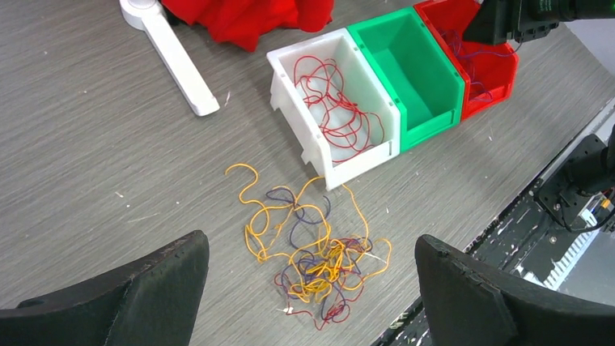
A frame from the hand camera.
Query: Test item: indicate whether the white bin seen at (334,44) is located left or right of the gripper.
Result: right
Query: Would a 20 cm advance of the TCP along its approach vector fall short of the white bin?
Result: yes
